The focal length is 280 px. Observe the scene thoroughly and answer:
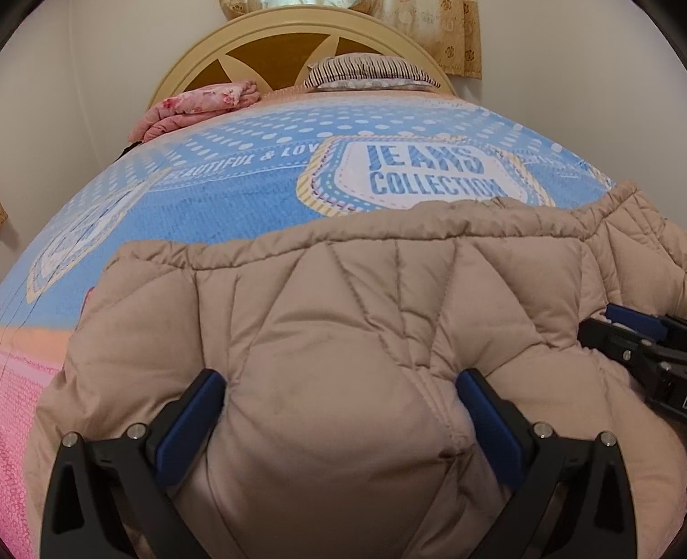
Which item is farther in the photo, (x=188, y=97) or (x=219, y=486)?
(x=188, y=97)

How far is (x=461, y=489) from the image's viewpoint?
70mm

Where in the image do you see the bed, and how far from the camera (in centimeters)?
(254, 182), 32.2 centimeters

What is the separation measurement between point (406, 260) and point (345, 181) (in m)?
0.217

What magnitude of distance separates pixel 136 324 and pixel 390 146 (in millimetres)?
409

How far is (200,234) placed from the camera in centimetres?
24.6

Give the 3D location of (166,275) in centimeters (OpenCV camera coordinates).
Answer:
(-9.0, -0.3, 12.0)

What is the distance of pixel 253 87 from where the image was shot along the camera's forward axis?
1.071m

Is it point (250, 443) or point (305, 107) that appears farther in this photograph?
point (305, 107)

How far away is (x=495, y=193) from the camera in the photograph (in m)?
0.289

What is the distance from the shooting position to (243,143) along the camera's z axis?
0.481 metres

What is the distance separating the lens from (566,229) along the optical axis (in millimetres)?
115

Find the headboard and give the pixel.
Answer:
[264,46]

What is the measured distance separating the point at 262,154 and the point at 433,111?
530mm

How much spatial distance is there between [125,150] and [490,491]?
2008mm

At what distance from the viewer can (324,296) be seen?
104 mm

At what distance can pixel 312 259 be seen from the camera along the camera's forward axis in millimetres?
115

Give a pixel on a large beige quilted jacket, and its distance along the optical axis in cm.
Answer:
(345, 327), 9.7 cm

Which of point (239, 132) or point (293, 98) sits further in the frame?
point (293, 98)

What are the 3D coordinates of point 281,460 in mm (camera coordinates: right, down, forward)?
(-19, 54, 69)
